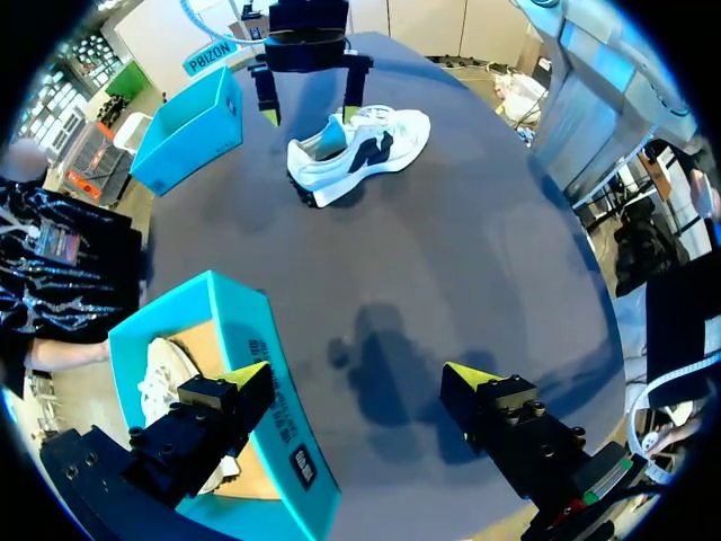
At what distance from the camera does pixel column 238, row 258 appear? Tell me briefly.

About 39.1cm.

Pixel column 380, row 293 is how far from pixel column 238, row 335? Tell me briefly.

My estimate is 20.5cm.

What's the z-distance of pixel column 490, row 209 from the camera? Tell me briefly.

Around 36.8cm.

